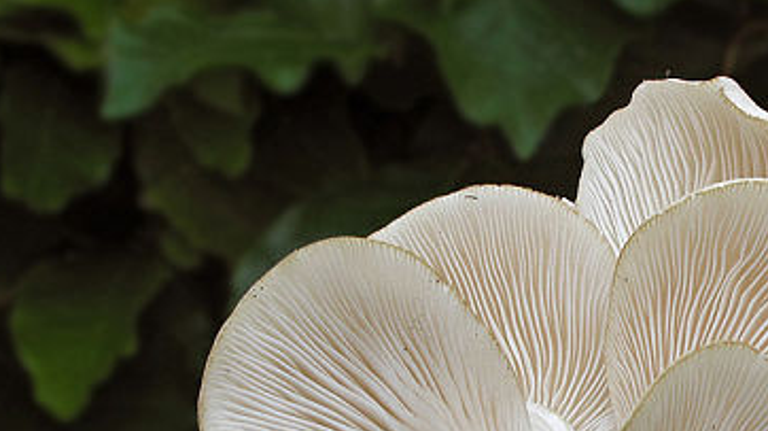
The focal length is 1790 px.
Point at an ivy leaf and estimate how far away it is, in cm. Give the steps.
Position in the image: (213, 47)
Opposite edges: (109, 60), (370, 47)
Apparent span = sqrt((370 - 109)^2 + (60 - 47)^2) = 261 px
Real span ≈ 6.8 cm
Depth = focal length * real span / apparent span = 1790 * 6.8 / 261 = 46.6 cm
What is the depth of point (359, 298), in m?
0.289
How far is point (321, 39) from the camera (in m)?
0.475
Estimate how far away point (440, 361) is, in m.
0.292
